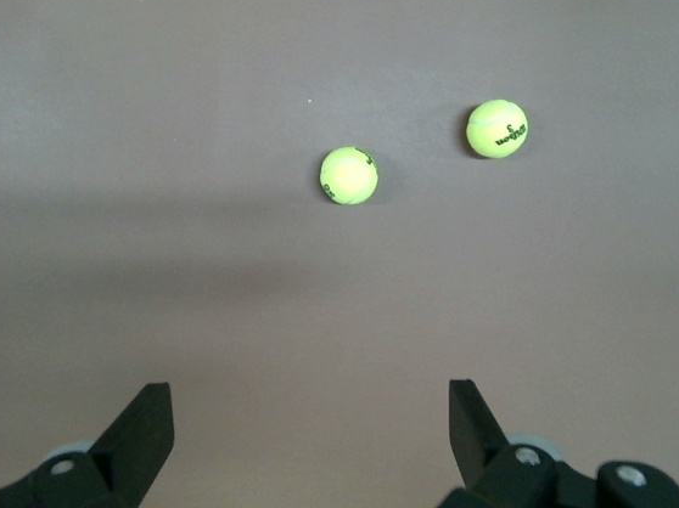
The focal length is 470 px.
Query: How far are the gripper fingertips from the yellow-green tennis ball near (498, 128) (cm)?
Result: 44.9 centimeters.
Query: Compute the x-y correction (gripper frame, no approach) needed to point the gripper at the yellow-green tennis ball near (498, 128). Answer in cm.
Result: Right: 19.3 centimeters; up: 11.9 centimeters.
